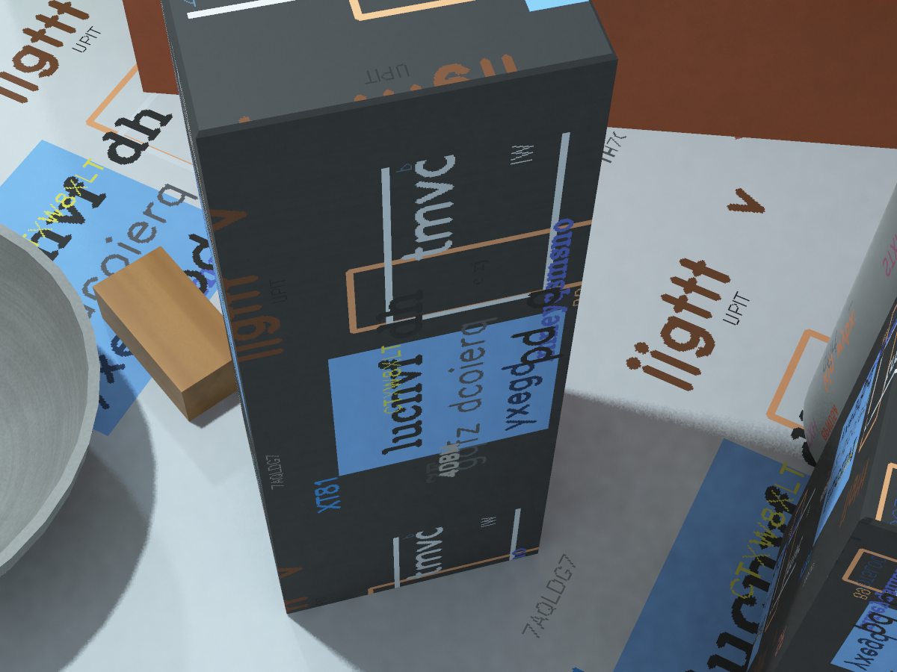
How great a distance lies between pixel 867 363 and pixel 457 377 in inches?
3.64

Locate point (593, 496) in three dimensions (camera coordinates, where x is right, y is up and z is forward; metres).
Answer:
(0.041, -0.045, 0.409)

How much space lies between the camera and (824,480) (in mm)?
336

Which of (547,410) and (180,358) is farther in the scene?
(180,358)

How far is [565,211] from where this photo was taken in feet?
0.889

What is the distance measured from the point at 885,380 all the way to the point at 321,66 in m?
0.125

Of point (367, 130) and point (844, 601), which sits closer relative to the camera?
point (367, 130)

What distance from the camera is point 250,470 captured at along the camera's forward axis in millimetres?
412

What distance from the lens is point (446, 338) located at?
296 millimetres

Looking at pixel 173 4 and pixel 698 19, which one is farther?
pixel 698 19

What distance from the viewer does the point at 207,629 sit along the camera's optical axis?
386mm

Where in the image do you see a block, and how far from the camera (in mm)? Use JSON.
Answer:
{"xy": [170, 331], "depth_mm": 418}

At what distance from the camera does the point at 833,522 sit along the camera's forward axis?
29.2cm

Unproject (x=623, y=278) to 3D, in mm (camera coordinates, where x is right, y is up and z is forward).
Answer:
(54, 18, 451)

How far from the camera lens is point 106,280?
0.427m

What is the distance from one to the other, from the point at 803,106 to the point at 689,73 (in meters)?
0.040

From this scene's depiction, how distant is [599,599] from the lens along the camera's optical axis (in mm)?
393

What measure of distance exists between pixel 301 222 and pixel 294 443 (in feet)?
0.249
